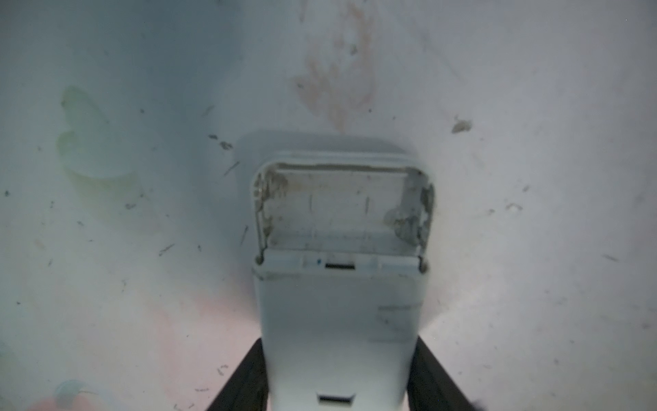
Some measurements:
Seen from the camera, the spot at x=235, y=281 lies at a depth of 10.3 cm.
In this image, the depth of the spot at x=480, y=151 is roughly 6.9 cm.
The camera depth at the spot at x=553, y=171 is 6.8 cm.
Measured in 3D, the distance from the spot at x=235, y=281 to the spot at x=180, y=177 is 4.6 cm.
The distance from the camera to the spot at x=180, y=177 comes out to 9.1 cm.
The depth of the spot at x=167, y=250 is 10.4 cm.
